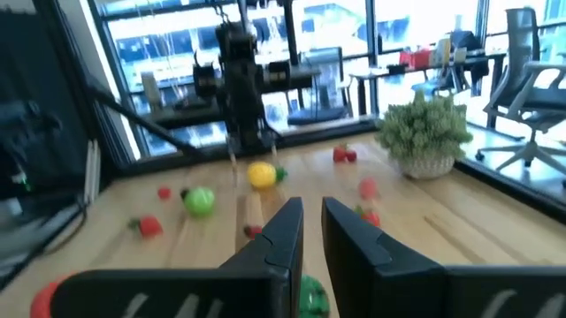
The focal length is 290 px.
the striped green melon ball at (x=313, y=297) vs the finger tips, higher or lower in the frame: Lower.
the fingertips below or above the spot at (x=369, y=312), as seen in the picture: Above.
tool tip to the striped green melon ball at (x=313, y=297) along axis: 12.6 cm.
